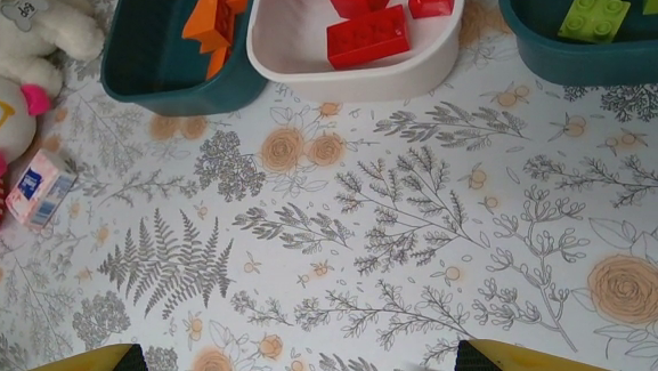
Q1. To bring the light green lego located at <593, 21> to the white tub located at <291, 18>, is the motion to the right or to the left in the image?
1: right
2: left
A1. 2

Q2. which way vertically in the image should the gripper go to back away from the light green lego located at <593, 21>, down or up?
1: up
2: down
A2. 2

